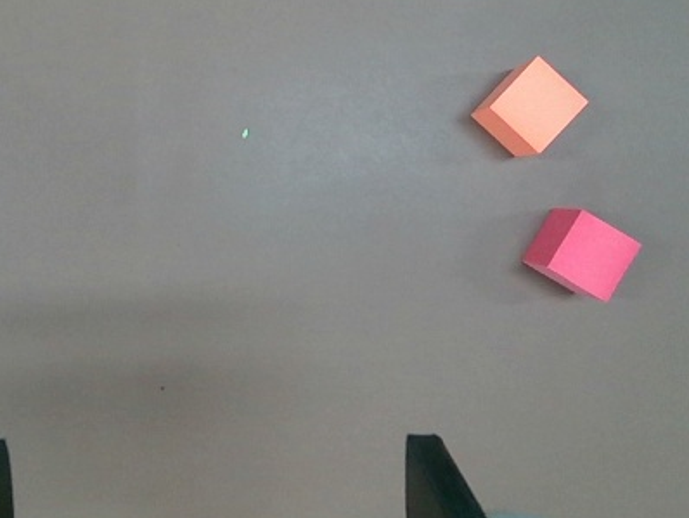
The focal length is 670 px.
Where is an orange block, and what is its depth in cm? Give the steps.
Position in the image: (532, 106)
Edges: (499, 140), (560, 76)
Size in pixels = sqrt((560 - 499)^2 + (140 - 76)^2) = 88 px
Real size: about 7.4 cm
Depth = focal length * real size / size in pixels = 670 * 7.4 / 88 = 56.3 cm
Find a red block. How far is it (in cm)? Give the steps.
Position in the image: (579, 250)
Edges: (542, 228), (622, 276)
Size in pixels = sqrt((622 - 542)^2 + (276 - 228)^2) = 93 px
Real size: about 7.9 cm
Depth = focal length * real size / size in pixels = 670 * 7.9 / 93 = 56.9 cm
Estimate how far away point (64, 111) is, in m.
0.65
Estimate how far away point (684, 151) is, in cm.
63.7
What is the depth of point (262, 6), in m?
0.64
